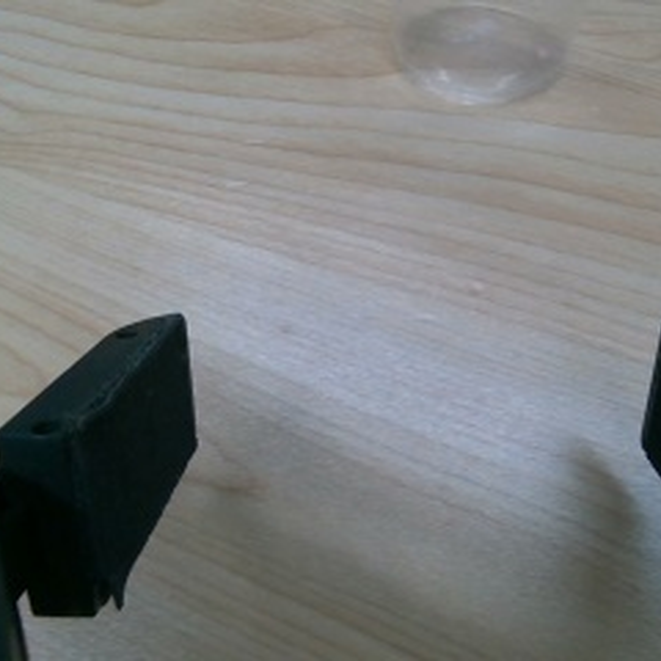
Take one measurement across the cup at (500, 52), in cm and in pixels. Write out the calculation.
Physical span ≈ 4.9 cm
Endpoints: (395, 52), (565, 52)
Span in pixels = 565 - 395 = 170 px
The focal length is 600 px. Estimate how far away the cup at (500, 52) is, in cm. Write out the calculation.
Depth = focal length × physical span / span in pixels = 600 × 4.9 / 170 = 17.3 cm
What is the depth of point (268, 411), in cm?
11.7
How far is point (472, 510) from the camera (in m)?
0.107
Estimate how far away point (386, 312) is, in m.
0.128
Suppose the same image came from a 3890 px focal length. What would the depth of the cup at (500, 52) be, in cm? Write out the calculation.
Depth = focal length × physical span / span in pixels = 3890 × 4.9 / 170 = 112.1 cm
